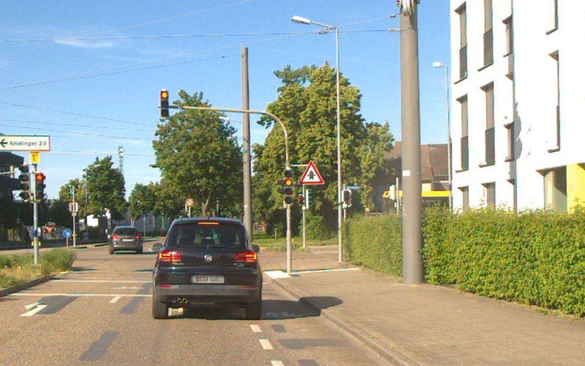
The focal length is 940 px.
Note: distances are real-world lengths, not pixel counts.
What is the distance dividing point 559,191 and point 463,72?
787 centimetres

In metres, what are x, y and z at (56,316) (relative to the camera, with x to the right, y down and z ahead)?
(-3.98, 2.15, 15.62)

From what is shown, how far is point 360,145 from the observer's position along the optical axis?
6335cm

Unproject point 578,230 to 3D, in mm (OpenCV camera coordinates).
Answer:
(4043, 642, 13452)

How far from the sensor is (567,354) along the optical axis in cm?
1012

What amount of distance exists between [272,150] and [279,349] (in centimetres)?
4874

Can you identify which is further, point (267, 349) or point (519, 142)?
point (519, 142)

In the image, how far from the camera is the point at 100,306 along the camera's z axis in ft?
58.1

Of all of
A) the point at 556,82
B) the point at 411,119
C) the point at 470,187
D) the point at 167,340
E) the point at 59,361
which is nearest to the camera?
the point at 59,361

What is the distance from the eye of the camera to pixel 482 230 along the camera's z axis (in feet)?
59.7

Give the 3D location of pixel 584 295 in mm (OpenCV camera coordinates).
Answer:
(4217, 1556, 13705)

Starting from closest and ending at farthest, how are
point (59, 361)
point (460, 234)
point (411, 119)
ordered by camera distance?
point (59, 361)
point (460, 234)
point (411, 119)

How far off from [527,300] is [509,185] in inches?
449

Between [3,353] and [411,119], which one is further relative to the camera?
[411,119]

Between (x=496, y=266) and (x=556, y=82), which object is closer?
(x=496, y=266)

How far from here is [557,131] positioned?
78.9 ft

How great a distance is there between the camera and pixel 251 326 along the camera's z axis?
14641 millimetres

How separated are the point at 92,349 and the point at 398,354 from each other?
3.72 m

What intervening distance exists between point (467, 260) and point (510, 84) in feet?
31.1

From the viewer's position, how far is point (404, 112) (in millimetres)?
22447

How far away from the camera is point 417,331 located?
41.0ft

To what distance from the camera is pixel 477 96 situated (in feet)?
98.2

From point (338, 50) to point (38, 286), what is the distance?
16.1 meters
